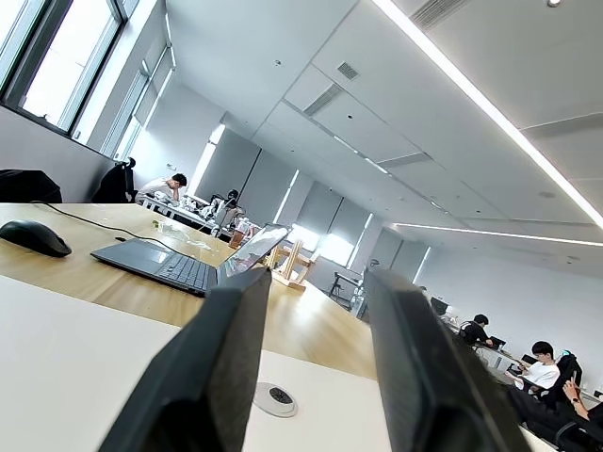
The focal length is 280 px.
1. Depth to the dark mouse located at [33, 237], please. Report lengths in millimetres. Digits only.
439
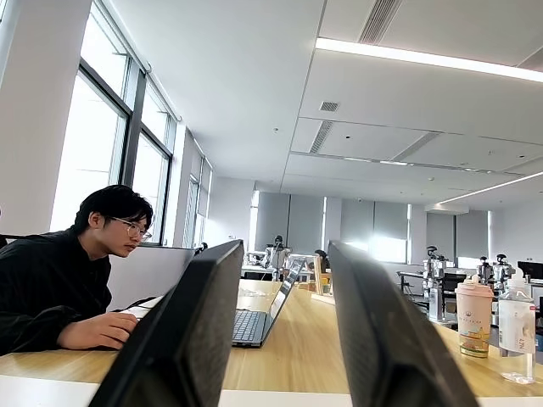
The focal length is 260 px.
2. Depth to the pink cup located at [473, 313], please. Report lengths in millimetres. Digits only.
579
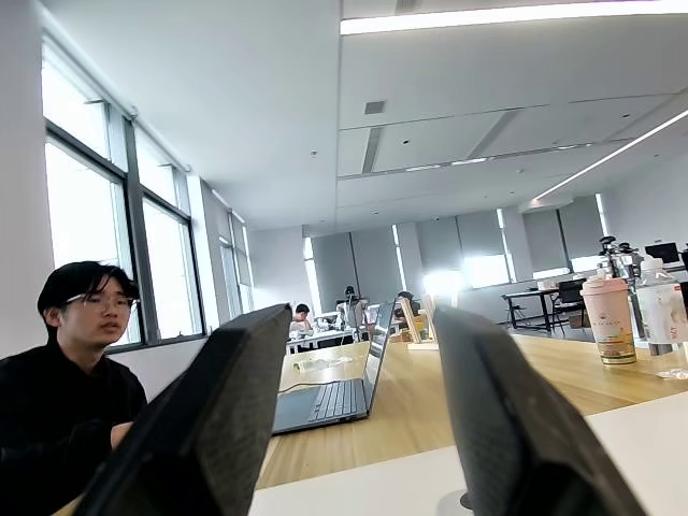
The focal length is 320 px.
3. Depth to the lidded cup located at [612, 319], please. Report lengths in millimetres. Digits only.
588
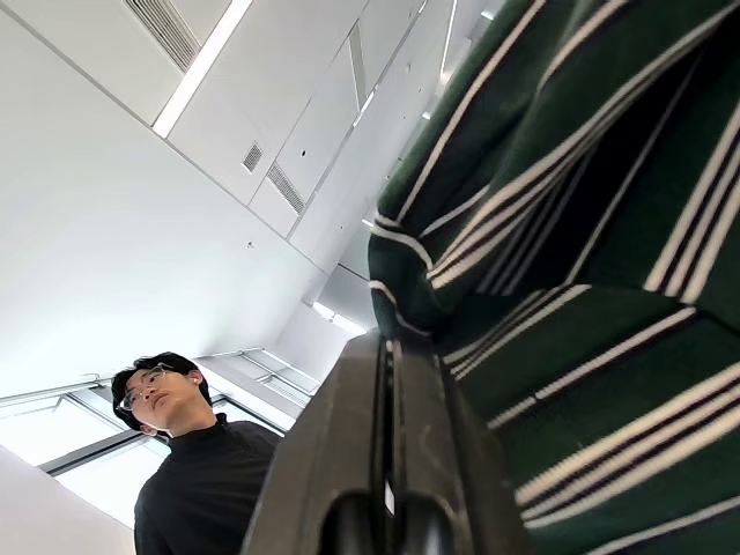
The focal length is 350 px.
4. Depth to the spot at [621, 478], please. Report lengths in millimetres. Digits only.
74
